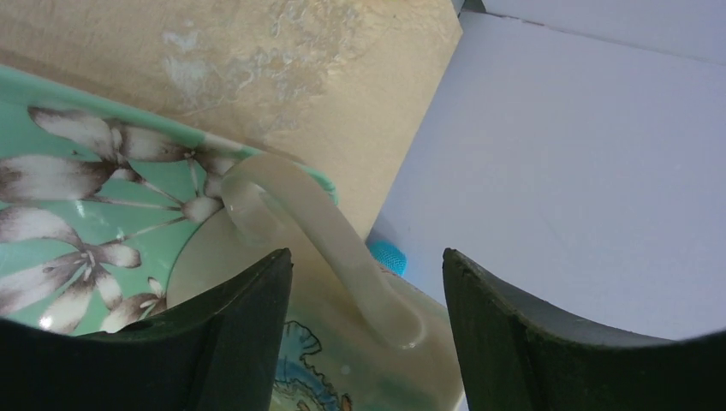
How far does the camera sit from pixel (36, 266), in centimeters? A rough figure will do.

13 centimeters from the camera.

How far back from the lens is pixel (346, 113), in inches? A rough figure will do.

Estimated at 10 inches.

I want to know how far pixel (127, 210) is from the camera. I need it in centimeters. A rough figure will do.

It's 15 centimeters away.

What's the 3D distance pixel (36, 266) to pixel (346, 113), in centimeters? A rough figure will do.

approx 18 centimeters

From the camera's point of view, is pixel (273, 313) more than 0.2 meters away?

no

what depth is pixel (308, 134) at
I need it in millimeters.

It's 226 millimeters away.

